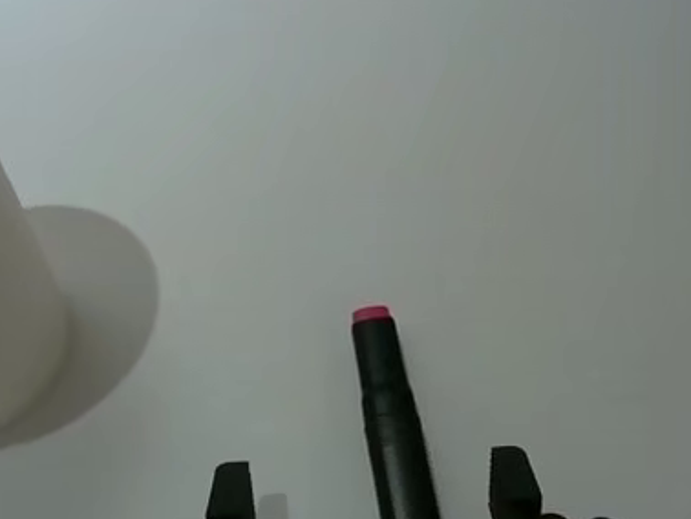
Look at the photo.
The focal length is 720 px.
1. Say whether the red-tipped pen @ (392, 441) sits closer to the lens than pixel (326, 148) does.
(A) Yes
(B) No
(A) Yes
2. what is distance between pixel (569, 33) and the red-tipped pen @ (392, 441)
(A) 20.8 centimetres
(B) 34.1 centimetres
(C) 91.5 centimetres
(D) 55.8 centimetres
(A) 20.8 centimetres
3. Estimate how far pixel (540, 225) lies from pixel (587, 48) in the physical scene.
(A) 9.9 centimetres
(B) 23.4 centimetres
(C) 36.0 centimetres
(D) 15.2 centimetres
(A) 9.9 centimetres
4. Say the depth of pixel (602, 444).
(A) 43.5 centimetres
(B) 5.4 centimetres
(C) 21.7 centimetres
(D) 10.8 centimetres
(C) 21.7 centimetres
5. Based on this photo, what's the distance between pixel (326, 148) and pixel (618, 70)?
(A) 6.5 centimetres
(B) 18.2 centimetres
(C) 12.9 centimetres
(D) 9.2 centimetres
(C) 12.9 centimetres
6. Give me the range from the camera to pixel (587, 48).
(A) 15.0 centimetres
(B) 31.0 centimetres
(B) 31.0 centimetres
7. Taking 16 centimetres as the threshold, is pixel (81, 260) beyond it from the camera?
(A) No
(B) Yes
(B) Yes
